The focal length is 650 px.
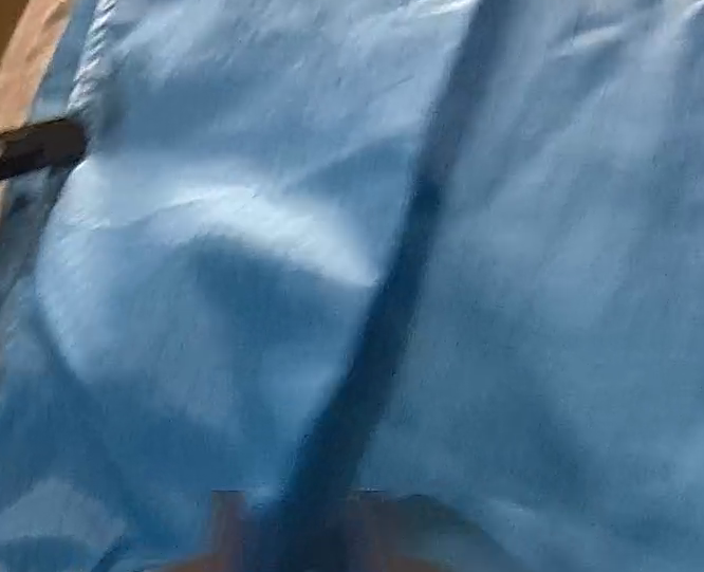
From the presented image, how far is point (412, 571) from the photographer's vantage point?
9.7cm

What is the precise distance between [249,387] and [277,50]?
0.100 meters

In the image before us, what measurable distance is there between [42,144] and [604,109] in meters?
0.191

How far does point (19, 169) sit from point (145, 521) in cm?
13.5

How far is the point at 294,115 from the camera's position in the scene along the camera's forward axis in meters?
0.169

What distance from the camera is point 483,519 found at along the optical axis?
113 mm

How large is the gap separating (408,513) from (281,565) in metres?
0.036

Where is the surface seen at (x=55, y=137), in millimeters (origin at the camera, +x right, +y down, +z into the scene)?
(-110, -58, 221)

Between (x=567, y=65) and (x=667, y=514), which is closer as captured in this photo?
(x=667, y=514)

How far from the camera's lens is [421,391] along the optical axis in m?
0.129

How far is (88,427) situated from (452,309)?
0.116 metres

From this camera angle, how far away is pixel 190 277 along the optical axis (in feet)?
0.533

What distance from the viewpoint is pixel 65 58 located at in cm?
26.5

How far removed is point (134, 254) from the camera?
181 millimetres

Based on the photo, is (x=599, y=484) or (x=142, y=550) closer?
(x=599, y=484)

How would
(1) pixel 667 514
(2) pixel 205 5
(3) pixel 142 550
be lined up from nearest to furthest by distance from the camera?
(1) pixel 667 514, (3) pixel 142 550, (2) pixel 205 5

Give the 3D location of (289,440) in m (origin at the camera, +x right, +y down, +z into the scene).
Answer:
(-0.014, 0.033, 0.138)

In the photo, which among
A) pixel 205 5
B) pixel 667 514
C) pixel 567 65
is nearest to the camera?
pixel 667 514

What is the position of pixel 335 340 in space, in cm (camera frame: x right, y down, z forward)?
(-0.3, 1.2, 13.8)

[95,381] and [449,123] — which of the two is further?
[95,381]

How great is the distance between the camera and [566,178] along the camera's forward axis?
12.3 centimetres

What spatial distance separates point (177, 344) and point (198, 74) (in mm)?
94

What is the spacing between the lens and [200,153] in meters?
0.188
